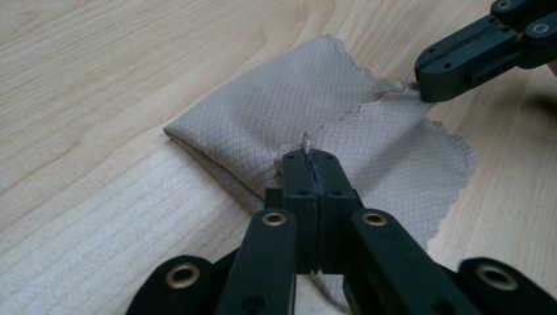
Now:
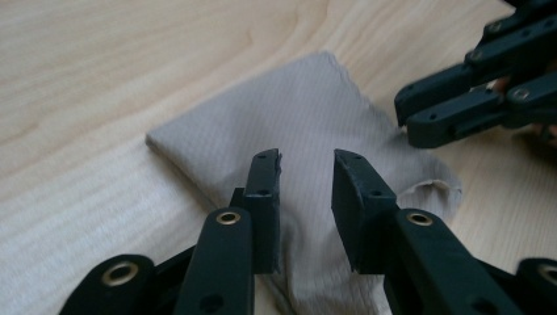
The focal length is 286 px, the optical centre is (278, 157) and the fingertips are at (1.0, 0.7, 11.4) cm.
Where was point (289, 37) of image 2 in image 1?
[302, 32]
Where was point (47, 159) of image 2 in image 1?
[93, 172]
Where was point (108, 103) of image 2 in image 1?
[140, 114]
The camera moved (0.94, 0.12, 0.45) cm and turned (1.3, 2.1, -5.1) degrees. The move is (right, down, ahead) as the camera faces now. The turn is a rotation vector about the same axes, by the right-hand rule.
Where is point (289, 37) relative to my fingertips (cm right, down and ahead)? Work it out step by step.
Same point in image 1: (302, 32)
Lens distortion: small
Without the rotation = (302, 32) rotated by (-1.3, -2.1, 5.1) degrees = (302, 42)
Parallax in x = 302 - 289 = 13 px
Pixels from centre = 302 - 278 = 24 px
Depth = (focal length * move right - pixels from centre * move ahead) / parallax = (286 * 0.94 - 24 * 0.45) / 13 = (268.84 - 10.8) / 13 = 258.04 / 13 = 19.8 cm
Right of the camera = (x - centre x) * depth / focal length = (289 - 278) * 19.8 / 286 = 0.8 cm
Down from the camera = (y - centre y) * depth / focal length = (37 - 157) * 19.8 / 286 = -8.3 cm
From the fingertips = (right, down, depth) - fingertips = (0.8, -8.3, 19.8) - (1.0, 0.7, 11.4) = (-0.2, -9.0, 8.4) cm
Between the fingers? no
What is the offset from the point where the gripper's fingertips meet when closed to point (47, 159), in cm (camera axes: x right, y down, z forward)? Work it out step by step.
Same point in image 1: (93, 172)
Lens distortion: small
Without the rotation = (93, 172) rotated by (-1.3, -2.1, 5.1) degrees = (77, 162)
Parallax in x = 77 - 47 = 30 px
Pixels from centre = 77 - 278 = -201 px
Depth = (focal length * move right - pixels from centre * move ahead) / parallax = (286 * 0.94 - (-201) * 0.45) / 30 = (268.84 - (-90.45)) / 30 = 359.29 / 30 = 12.0 cm
Right of the camera = (x - centre x) * depth / focal length = (47 - 278) * 12.0 / 286 = -9.7 cm
Down from the camera = (y - centre y) * depth / focal length = (159 - 157) * 12.0 / 286 = 0.1 cm
From the fingertips = (right, down, depth) - fingertips = (-9.7, 0.1, 12.0) - (1.0, 0.7, 11.4) = (-10.7, -0.6, 0.6) cm
Between the fingers? no
